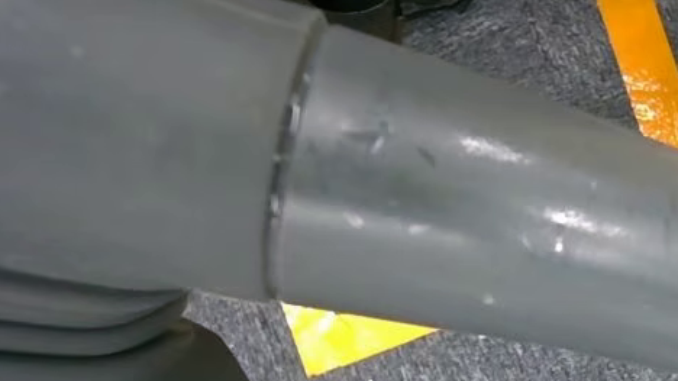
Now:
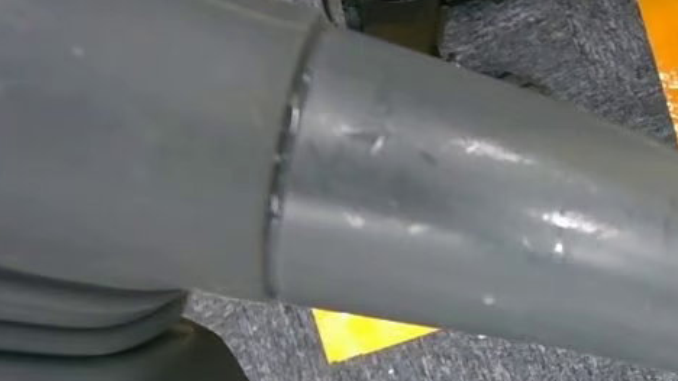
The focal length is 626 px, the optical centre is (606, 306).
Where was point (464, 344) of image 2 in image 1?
[442, 351]
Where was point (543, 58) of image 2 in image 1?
[508, 66]
